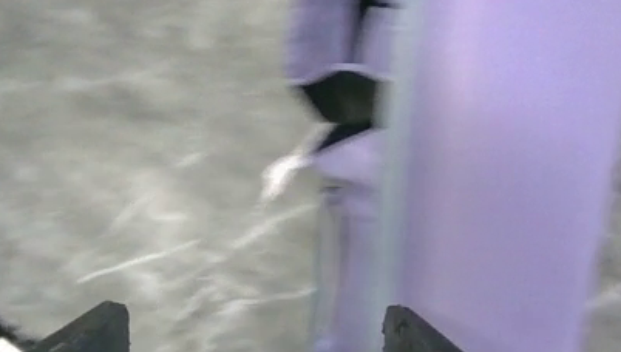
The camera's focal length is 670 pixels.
Tell me whether the spot at 87,138 is closer to the camera than the spot at 484,257.
A. Yes B. No
=> B.
Distance, the spot at 257,67 to the spot at 79,292?
A. 1.7 inches B. 4.4 inches C. 2.8 inches
=> B.
How much distance separates the camera from the spot at 610,212?
A. 3.3 inches B. 9.5 inches C. 5.6 inches
=> B.
